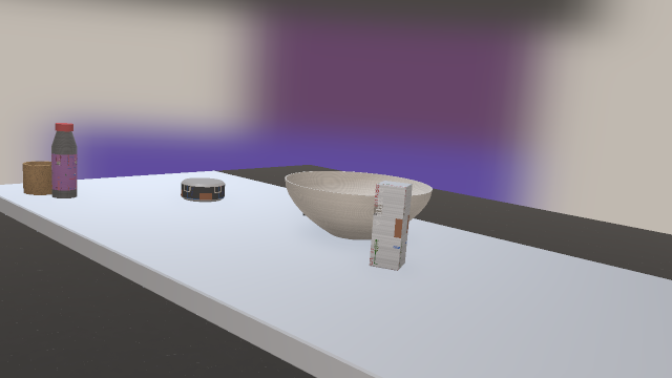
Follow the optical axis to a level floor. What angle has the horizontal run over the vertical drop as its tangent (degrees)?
80 degrees
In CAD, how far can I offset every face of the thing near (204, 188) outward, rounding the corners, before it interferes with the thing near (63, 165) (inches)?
7.4 inches
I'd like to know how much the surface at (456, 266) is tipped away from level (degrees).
0 degrees
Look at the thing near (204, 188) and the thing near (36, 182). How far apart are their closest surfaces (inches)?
8.9 inches
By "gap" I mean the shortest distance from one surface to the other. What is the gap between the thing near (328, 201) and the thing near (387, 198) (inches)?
1.0 inches
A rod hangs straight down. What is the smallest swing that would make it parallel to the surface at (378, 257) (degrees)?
0 degrees
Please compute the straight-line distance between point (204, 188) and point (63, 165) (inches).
10.0 inches
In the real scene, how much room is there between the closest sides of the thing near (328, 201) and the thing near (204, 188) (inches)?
8.1 inches
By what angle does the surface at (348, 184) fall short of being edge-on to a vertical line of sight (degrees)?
27 degrees
